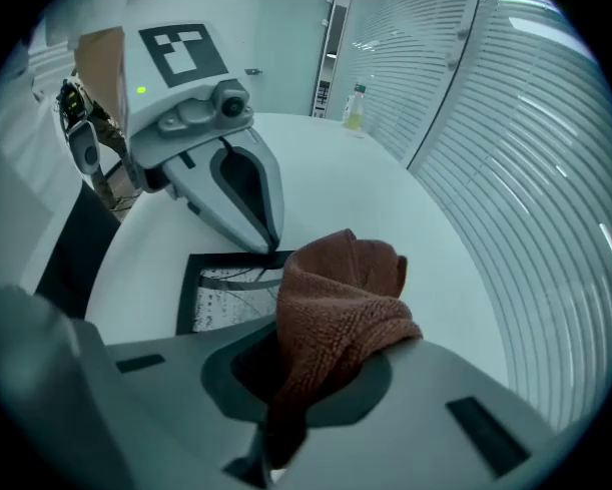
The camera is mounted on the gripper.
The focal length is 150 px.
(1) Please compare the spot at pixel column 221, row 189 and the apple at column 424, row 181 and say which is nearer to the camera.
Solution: I can't answer that: there isn't an apple in the photo.
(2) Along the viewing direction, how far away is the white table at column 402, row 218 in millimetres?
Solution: 221 mm.
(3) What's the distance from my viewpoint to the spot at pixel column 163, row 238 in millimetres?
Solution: 143 mm.
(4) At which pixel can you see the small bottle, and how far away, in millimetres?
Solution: column 355, row 107, 441 mm
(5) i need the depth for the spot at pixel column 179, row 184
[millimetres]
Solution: 80 mm.
